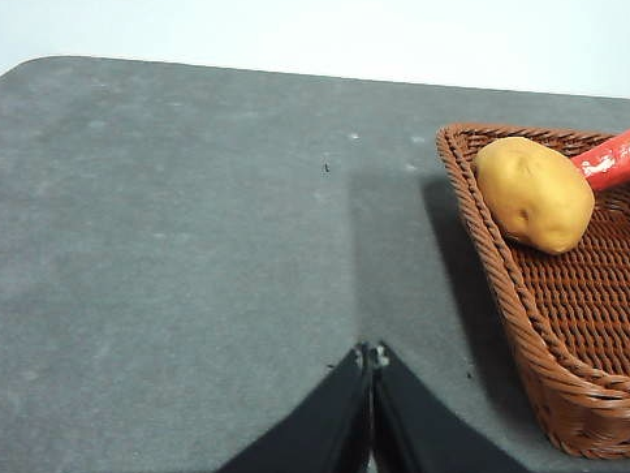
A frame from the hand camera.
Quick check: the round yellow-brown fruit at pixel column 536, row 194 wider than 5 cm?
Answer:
yes
